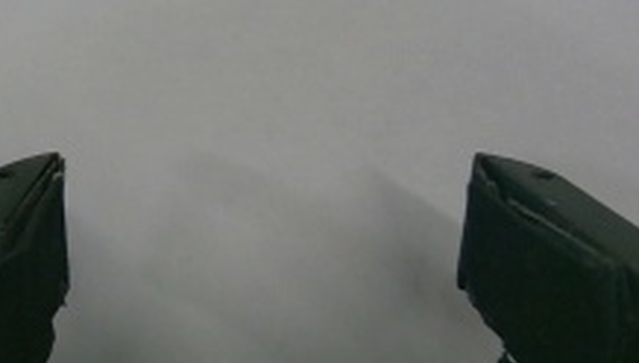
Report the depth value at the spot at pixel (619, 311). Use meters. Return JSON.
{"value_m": 0.072}
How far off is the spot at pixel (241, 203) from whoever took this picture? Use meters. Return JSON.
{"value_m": 0.127}
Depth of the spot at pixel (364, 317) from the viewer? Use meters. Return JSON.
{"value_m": 0.127}
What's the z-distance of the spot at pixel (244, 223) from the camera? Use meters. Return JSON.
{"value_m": 0.127}
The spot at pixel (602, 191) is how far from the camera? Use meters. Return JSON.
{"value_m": 0.135}
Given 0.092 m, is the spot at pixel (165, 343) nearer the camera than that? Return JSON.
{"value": false}
